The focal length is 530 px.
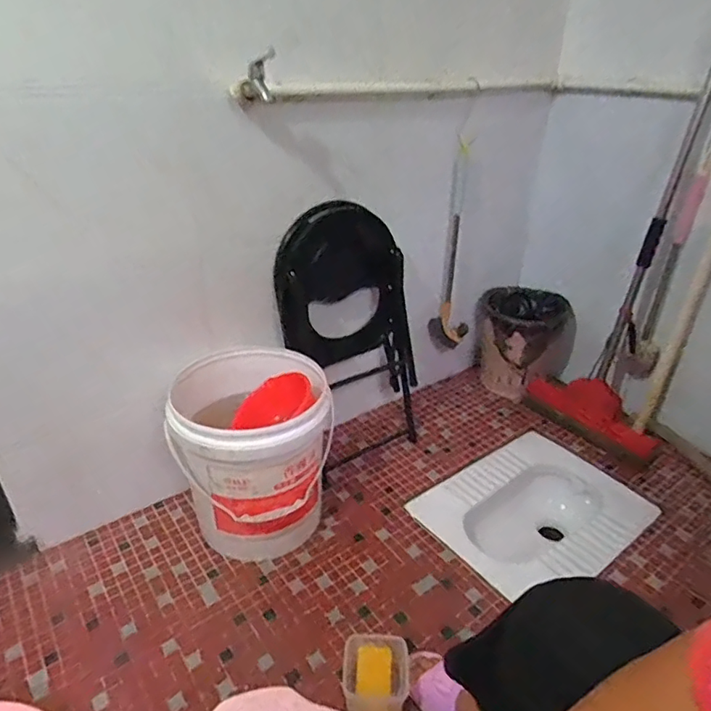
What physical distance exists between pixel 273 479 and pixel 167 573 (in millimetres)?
310

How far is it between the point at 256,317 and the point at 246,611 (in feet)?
1.948

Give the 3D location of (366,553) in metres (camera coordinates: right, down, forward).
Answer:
(0.024, 0.421, 1.136)

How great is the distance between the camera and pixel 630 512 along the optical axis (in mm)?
1280

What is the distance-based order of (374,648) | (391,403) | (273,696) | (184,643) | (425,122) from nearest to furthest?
(273,696) < (374,648) < (184,643) < (425,122) < (391,403)

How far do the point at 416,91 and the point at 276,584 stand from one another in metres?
1.068

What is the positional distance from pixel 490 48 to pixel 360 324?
0.769m

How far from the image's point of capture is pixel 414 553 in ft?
3.699

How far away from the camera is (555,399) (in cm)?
146.8

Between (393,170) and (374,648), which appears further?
(393,170)

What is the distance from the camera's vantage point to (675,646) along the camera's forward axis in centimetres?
31.6

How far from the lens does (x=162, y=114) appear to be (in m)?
0.934

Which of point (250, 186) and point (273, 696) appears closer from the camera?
point (273, 696)

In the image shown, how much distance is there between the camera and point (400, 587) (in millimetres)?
1060

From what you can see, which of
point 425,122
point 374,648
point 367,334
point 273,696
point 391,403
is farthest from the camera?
point 391,403

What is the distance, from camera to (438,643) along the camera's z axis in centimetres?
95.9

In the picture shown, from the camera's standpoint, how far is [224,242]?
1.095 m

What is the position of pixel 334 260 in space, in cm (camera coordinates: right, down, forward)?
(-5.0, -22.3, 125.6)

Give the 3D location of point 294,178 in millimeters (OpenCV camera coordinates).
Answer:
(-126, -370, 1112)

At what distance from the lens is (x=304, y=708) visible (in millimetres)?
670

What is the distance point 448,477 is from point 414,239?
623 mm

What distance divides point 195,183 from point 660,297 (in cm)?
111.5

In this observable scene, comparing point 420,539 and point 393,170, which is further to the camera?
point 393,170
